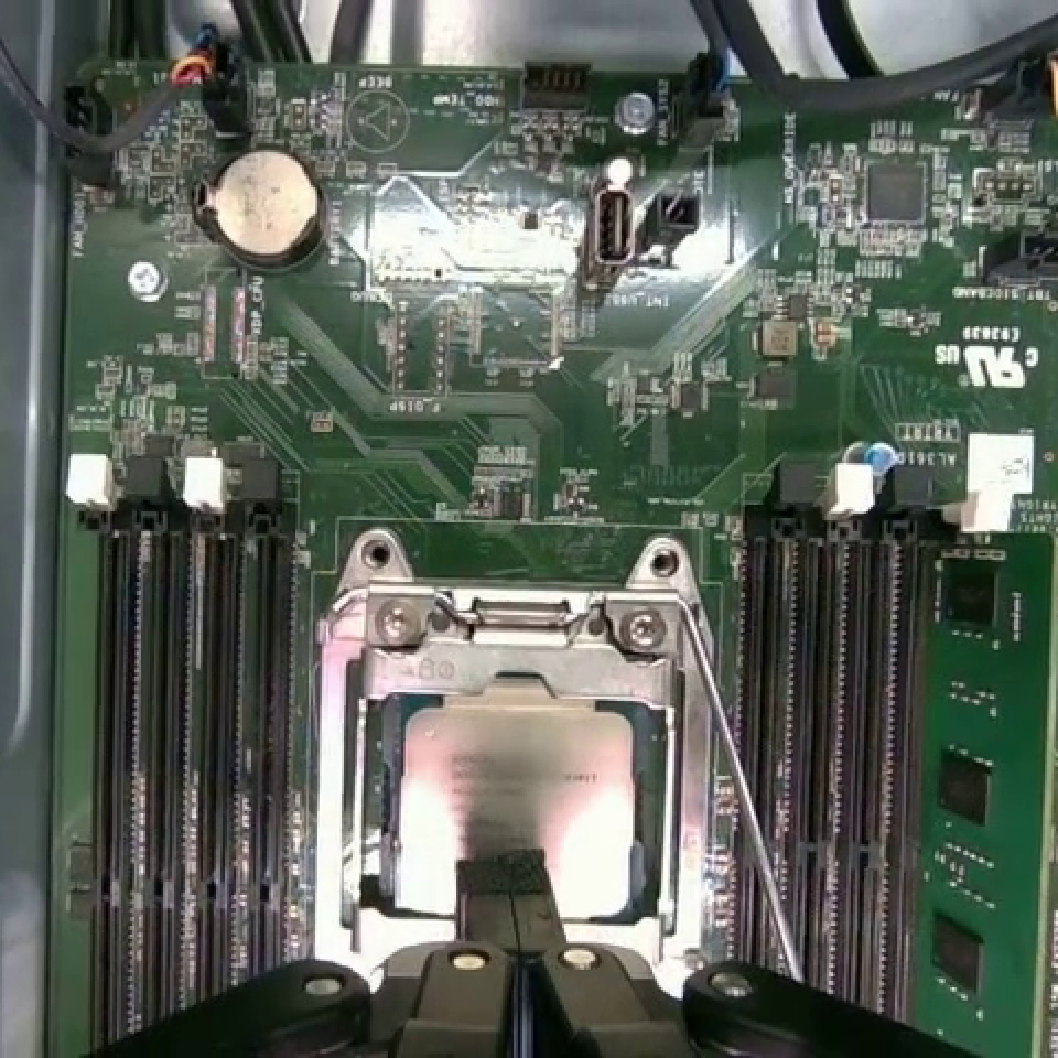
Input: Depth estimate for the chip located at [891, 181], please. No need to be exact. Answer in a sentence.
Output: In this image, the depth of the chip located at [891, 181] is roughly 170 mm.
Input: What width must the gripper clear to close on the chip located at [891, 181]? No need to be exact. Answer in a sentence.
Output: From the image, the width of the chip located at [891, 181] is estimated at 11 mm.
